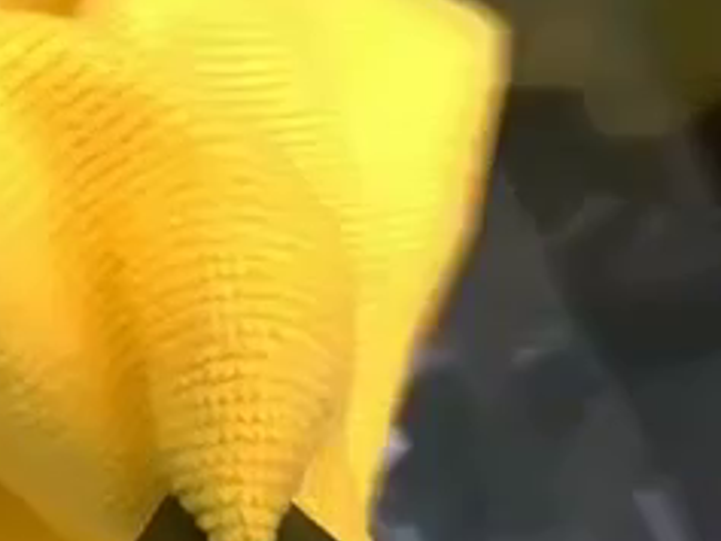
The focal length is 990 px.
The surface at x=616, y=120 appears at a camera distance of 268 mm.
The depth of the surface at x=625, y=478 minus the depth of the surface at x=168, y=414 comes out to 176 mm.
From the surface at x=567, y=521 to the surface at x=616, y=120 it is 101 mm.
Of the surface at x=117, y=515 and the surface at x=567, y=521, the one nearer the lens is the surface at x=117, y=515.
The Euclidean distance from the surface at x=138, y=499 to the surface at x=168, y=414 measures 12 mm.
